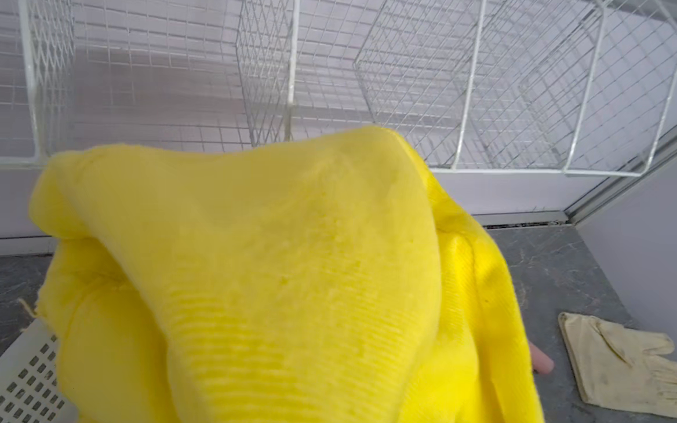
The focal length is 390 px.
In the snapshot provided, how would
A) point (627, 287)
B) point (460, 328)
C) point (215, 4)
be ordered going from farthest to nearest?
1. point (627, 287)
2. point (215, 4)
3. point (460, 328)

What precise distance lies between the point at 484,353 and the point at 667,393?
2.383 feet

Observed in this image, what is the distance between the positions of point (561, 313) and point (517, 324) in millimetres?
616

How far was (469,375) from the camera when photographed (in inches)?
4.68

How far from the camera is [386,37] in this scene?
15.48 inches

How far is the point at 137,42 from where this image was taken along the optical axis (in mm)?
319

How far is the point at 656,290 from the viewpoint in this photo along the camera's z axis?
727 millimetres

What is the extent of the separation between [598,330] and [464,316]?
2.201 feet

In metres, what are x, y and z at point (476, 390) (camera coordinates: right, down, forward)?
(0.042, 0.052, 0.122)

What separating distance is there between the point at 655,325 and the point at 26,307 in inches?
37.57

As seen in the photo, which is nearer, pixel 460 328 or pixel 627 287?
pixel 460 328

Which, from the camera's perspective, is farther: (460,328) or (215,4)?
(215,4)

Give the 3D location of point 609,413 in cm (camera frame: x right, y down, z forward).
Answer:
(39.0, 27.6, 58.6)

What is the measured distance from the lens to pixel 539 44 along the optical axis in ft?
1.466

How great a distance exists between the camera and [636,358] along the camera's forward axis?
0.652 metres

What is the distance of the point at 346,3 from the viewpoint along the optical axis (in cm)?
35.4

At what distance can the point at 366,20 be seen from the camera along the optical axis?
1.223ft

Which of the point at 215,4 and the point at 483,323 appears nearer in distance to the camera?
the point at 483,323

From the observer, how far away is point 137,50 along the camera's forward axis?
32.3 centimetres

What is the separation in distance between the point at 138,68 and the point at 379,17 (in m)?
0.222

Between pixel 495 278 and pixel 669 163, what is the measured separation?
2.497ft

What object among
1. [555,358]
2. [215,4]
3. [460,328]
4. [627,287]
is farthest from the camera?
[627,287]

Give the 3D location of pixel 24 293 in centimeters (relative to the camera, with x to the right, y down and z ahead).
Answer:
(-33.7, 8.2, 38.9)
